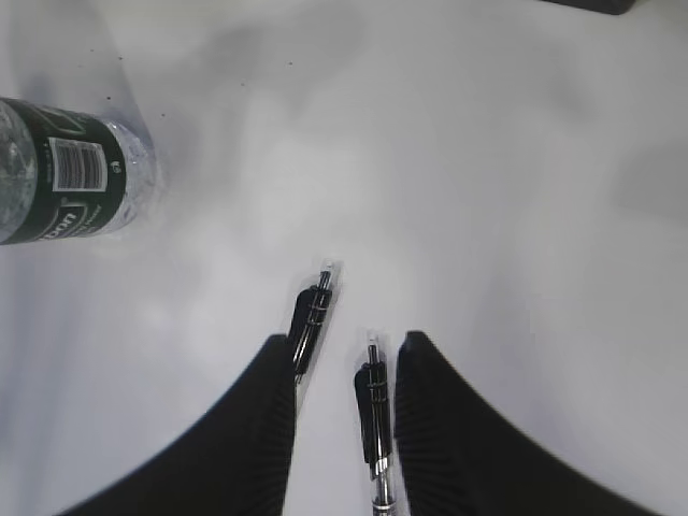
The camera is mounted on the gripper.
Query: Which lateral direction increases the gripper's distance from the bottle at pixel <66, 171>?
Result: Right.
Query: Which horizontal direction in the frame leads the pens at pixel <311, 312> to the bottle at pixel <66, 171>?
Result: Left.
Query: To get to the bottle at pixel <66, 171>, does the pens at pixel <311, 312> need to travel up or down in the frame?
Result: Up.
